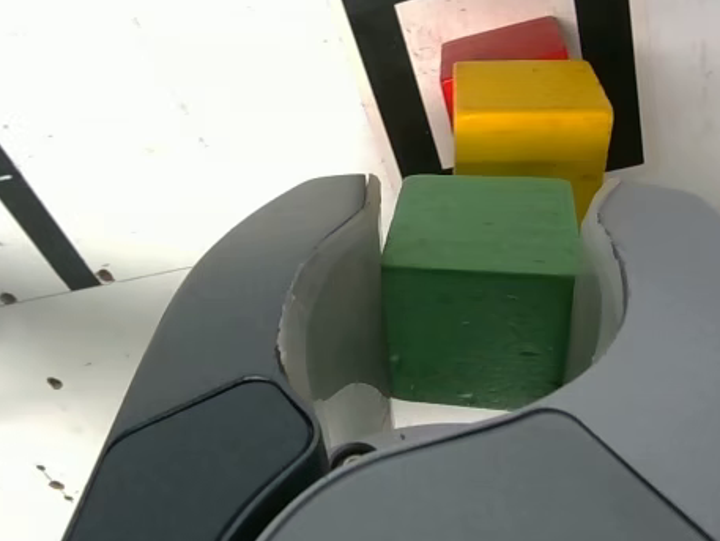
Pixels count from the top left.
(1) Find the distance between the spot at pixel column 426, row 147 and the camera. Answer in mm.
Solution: About 252mm.
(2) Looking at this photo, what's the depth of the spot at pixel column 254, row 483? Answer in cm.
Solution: About 6cm.
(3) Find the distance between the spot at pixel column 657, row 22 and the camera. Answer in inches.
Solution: About 8in.
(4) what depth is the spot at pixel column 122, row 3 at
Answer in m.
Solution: About 0.23m.
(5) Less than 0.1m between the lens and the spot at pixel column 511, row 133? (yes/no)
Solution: No.
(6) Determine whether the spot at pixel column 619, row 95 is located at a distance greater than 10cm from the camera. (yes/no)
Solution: Yes.
